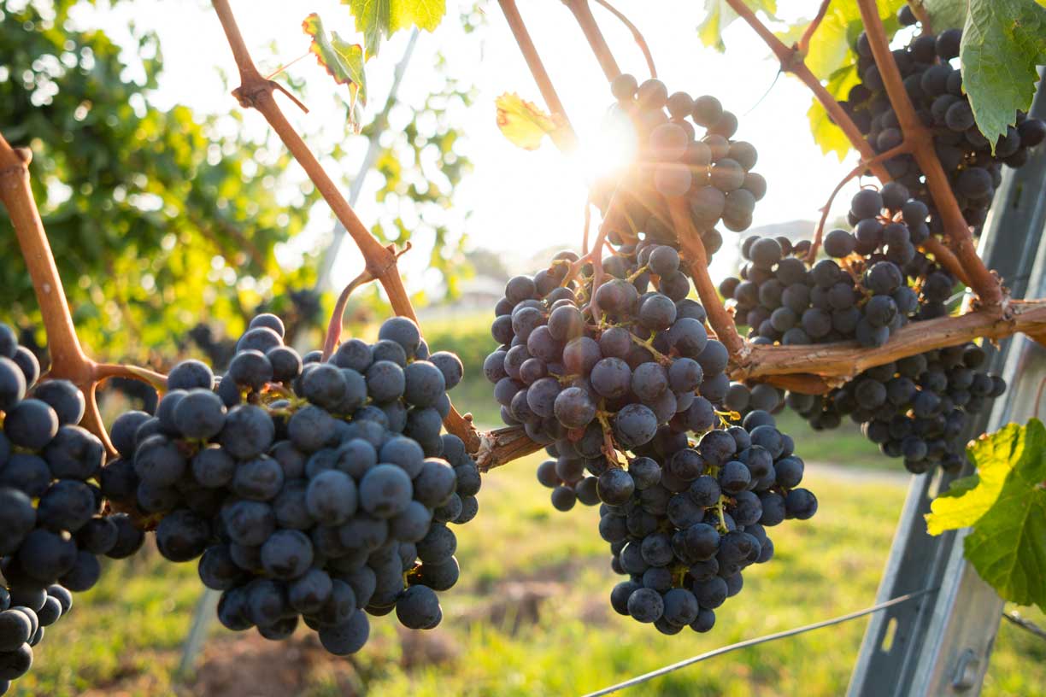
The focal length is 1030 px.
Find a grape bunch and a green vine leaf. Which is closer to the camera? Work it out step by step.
Grape bunch: at (643, 430), depth ≈ 40.1 cm
Green vine leaf: at (337, 57), depth ≈ 45.8 cm
Compare the depths: 40.1 < 45.8
Closer to the camera: grape bunch
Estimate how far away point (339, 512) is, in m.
0.323
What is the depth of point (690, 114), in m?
0.458
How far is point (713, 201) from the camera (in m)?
0.451
